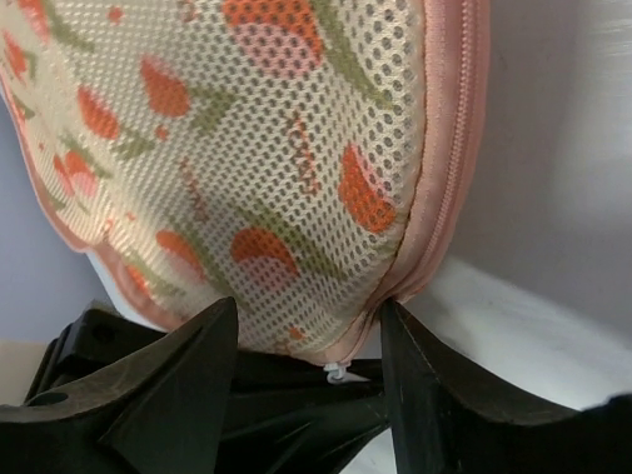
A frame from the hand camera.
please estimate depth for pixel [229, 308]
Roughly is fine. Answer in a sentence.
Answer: The camera is 0.14 metres from pixel [229, 308].
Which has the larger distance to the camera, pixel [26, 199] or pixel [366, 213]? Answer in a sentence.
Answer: I think pixel [26, 199].
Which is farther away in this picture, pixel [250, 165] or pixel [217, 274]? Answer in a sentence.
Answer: Pixel [217, 274] is further.
